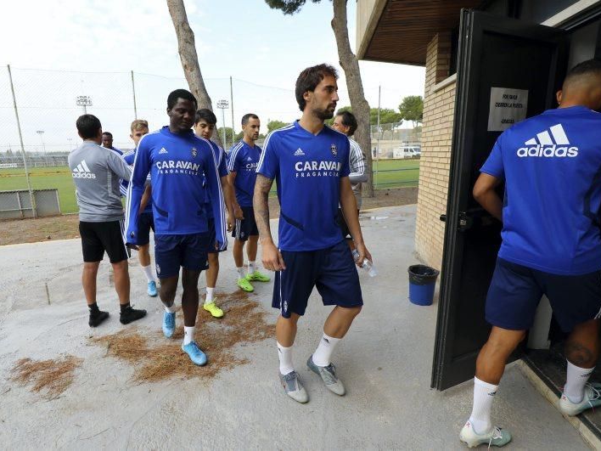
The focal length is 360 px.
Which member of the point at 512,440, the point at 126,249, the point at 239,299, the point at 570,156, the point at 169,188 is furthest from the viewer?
the point at 239,299

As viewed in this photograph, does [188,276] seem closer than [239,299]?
Yes

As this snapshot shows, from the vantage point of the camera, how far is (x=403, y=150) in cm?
3550

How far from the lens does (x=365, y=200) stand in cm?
1180

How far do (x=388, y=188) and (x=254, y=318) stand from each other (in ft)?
41.5

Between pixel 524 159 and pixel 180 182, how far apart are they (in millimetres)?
2258

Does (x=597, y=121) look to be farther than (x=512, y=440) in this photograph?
No

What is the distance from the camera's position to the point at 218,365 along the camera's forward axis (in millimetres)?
2824

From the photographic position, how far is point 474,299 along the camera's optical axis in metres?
2.42

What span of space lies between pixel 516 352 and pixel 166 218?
111 inches

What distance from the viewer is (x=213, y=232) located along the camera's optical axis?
3.17 m

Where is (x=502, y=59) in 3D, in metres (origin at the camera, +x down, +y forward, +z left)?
(-0.97, 2.12, -1.18)

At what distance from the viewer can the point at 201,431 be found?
215 centimetres

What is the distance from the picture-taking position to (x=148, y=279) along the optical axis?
4396mm

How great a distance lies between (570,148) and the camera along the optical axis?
5.30 feet

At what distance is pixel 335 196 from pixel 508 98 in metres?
1.21

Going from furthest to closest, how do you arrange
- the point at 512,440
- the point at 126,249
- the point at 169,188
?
1. the point at 126,249
2. the point at 169,188
3. the point at 512,440

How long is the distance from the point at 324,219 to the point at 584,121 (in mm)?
1368

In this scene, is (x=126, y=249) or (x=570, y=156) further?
(x=126, y=249)

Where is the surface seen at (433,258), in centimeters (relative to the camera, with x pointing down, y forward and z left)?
(45, 485, -179)

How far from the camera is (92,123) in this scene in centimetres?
321

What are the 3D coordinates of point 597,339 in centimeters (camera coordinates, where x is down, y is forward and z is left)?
(64, 203, -166)

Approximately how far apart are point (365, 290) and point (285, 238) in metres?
2.29
